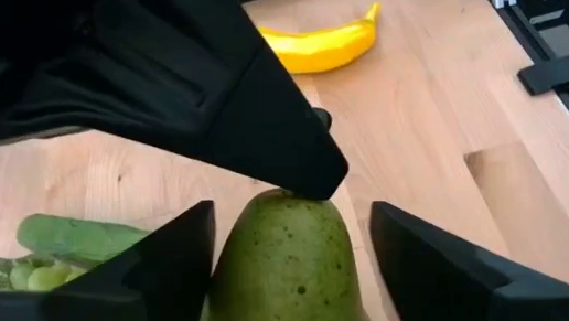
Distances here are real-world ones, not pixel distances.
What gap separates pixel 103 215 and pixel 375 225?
0.936ft

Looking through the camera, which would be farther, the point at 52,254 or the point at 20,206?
the point at 20,206

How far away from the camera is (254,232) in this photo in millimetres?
86

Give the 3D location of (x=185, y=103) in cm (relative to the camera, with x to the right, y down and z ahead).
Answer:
(-2.0, -1.2, 7.2)

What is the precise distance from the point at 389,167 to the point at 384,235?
20.3 cm

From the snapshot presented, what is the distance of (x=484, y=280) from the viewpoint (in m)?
0.062

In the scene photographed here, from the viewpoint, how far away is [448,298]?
7.0cm

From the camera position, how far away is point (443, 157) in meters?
0.289

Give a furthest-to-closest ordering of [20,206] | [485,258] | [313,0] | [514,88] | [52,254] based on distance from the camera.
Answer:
[313,0] → [20,206] → [514,88] → [52,254] → [485,258]

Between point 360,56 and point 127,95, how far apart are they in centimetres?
31.0

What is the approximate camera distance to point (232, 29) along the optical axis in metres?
0.071

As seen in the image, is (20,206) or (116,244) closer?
(116,244)

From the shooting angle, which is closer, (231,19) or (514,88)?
(231,19)

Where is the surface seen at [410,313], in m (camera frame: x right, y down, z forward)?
(0.029, 0.036, 0.085)

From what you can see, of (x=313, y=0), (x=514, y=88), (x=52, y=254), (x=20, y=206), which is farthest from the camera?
(x=313, y=0)

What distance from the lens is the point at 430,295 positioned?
7.6cm

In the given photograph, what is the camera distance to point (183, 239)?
78 mm

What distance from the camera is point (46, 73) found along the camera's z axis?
2.45 inches

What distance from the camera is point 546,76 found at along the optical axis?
298mm

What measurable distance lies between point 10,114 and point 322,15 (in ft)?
1.195

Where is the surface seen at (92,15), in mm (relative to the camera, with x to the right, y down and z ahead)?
(-37, -28, 66)

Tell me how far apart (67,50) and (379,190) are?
0.825 ft
